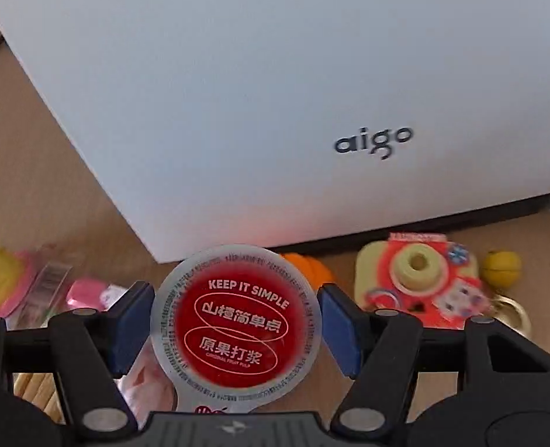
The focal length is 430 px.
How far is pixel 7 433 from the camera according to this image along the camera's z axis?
0.049m

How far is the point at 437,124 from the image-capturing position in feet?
0.583

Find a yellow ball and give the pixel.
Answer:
[501, 267]

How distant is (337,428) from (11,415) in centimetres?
4.8

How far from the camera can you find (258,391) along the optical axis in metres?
0.127

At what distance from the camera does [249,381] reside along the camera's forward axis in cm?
12.7

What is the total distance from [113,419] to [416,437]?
4.3 centimetres

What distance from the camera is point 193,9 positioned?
0.453 feet

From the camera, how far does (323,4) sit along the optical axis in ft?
0.450

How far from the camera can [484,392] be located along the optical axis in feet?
0.209

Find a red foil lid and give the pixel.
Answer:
(237, 335)

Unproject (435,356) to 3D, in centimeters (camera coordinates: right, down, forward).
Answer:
(3.5, 2.9, 8.9)

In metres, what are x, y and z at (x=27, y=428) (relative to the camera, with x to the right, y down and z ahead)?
(-0.034, 0.030, 0.051)

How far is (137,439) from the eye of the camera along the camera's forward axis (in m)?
0.054

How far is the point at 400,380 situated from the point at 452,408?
0.48 inches

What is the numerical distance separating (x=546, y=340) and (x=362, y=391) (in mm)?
195
